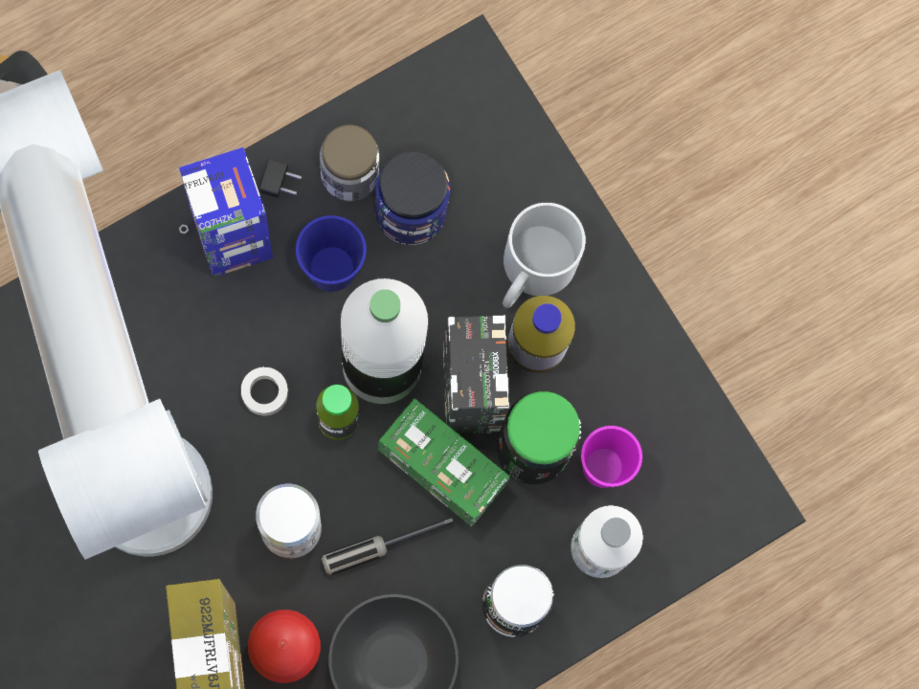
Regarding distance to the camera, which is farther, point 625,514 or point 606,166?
point 606,166

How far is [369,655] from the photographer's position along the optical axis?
2.395 metres

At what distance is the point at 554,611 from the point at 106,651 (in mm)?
486

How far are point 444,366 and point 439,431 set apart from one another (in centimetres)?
8.5

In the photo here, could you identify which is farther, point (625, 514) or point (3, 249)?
point (3, 249)

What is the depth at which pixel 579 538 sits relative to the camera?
2335 millimetres

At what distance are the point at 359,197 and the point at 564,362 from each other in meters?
0.294

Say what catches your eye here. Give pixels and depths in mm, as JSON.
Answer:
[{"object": "screwdriver", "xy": [370, 548], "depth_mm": 2399}]

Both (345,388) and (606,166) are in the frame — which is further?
(606,166)

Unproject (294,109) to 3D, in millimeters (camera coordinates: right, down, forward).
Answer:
(-254, -362, 3411)

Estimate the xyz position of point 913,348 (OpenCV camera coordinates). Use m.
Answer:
(0.693, 0.007, 3.379)

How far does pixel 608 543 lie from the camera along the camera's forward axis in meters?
2.281

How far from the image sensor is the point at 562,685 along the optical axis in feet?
10.675

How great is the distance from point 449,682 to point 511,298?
419 millimetres

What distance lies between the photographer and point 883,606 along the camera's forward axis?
10.820 ft

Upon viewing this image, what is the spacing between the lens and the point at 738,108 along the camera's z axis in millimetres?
3443

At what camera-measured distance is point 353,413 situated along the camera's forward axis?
2.349 m

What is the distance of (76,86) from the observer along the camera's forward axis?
133.96 inches
